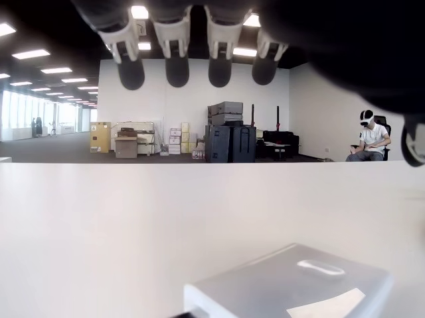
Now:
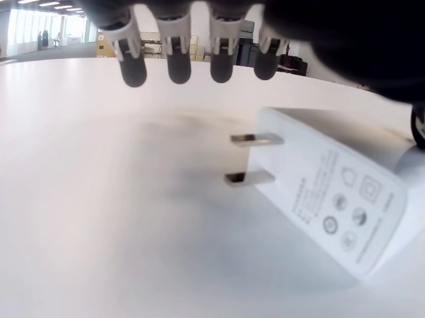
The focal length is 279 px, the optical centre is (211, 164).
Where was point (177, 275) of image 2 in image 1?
out of view
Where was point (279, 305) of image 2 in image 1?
out of view
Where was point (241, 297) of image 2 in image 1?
out of view
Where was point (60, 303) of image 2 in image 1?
out of view
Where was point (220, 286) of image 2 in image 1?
out of view
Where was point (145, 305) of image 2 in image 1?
out of view
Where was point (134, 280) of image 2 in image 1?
out of view
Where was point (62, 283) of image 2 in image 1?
out of view
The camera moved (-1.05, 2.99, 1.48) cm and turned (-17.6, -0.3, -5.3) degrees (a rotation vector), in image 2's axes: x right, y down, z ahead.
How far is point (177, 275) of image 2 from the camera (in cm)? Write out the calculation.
In image 1: out of view, so can't triangulate
Depth by eye ≈ 6.6 cm
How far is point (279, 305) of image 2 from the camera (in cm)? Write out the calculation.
In image 1: out of view, so can't triangulate
Depth by eye ≈ 5.9 cm
